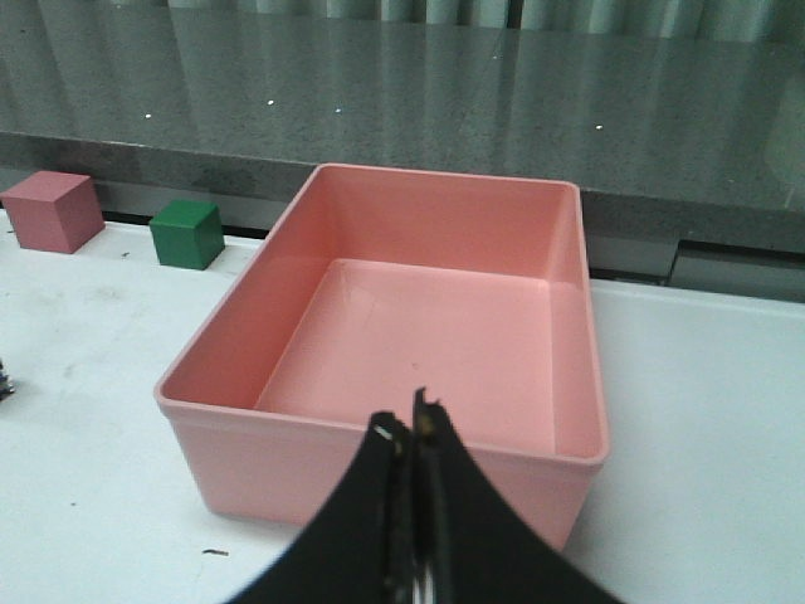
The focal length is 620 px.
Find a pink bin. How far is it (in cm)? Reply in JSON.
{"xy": [395, 282], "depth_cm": 58.9}
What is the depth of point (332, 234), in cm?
60.6
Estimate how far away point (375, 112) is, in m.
0.696
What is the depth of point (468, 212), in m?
0.571
